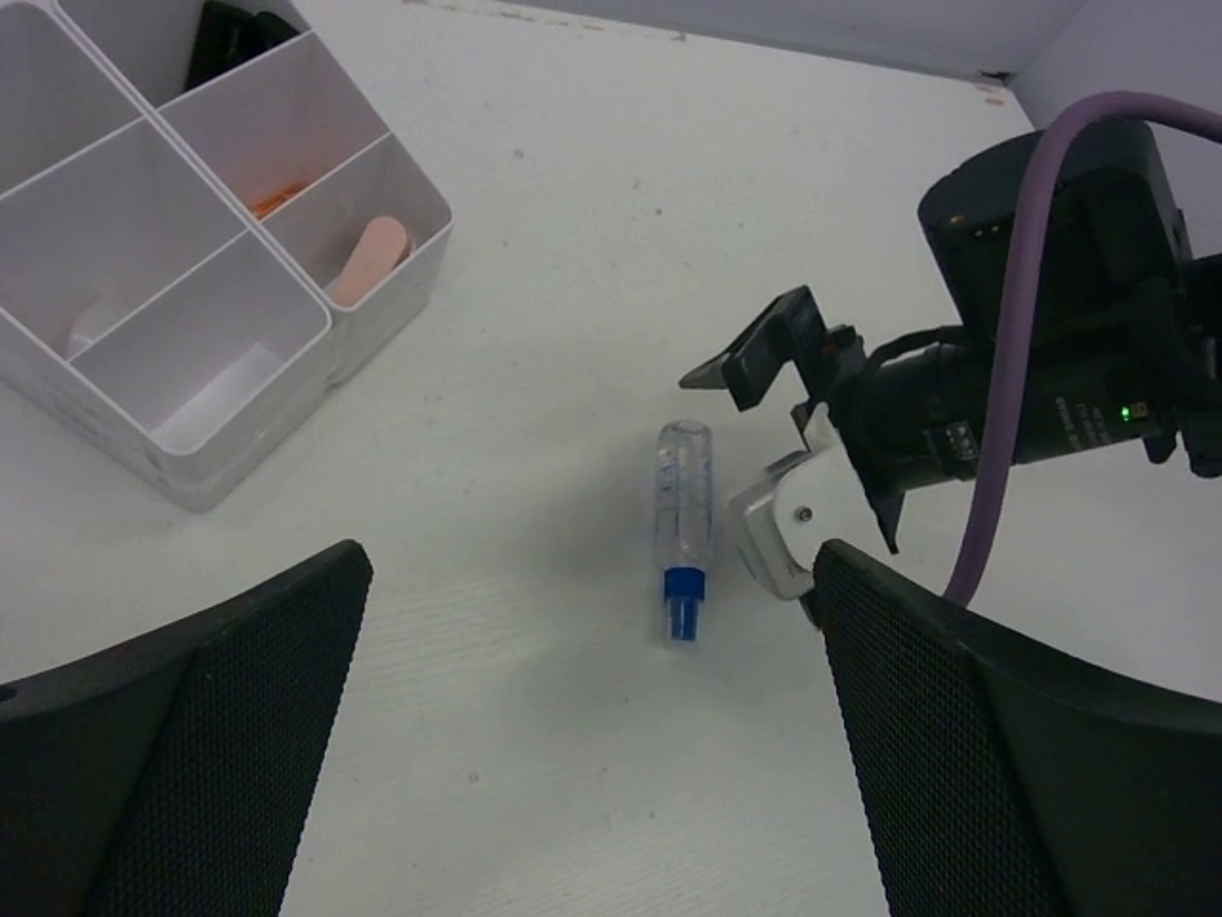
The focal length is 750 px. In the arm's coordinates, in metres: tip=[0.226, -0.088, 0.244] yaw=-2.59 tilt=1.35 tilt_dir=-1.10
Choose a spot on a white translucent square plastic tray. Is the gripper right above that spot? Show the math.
White translucent square plastic tray: pixel (134, 176)
Going straight down, the gripper lands at: (419, 745)
Offset right in the picture: about -0.157 m
Offset up in the picture: about 0.203 m
Picture right, in the arm's axes = (cos(yaw), sin(yaw)) = (cos(-2.59), sin(-2.59)) = (-0.852, -0.524)
Picture up, in the arm's axes = (-sin(yaw), cos(yaw)) = (0.524, -0.852)
Move = offset right * picture right + offset up * picture up = -0.157 * (-0.852, -0.524) + 0.203 * (0.524, -0.852) = (0.240, -0.091) m
New position = tip + move = (0.226, -0.088) + (0.240, -0.091) = (0.466, -0.179) m
Distance to move = sqrt(0.240^2 + (-0.091)^2) = 0.257 m
Lined up (within 0.02 m)? 0.257 >= 0.02, so no
